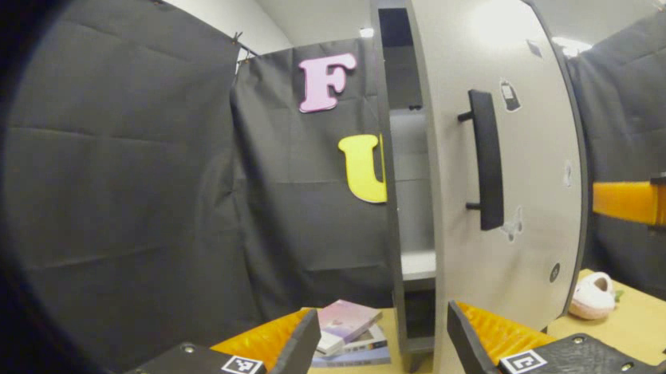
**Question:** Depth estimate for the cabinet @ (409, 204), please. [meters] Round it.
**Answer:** Roughly 0.66 meters

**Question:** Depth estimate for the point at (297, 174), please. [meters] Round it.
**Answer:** Roughly 1.04 meters

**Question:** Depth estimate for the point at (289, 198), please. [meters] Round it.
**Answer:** Roughly 1.03 meters

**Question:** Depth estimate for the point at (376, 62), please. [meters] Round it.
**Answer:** Roughly 0.38 meters

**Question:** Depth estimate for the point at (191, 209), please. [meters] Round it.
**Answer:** Roughly 0.86 meters

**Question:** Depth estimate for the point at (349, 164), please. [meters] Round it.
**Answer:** Roughly 1.01 meters

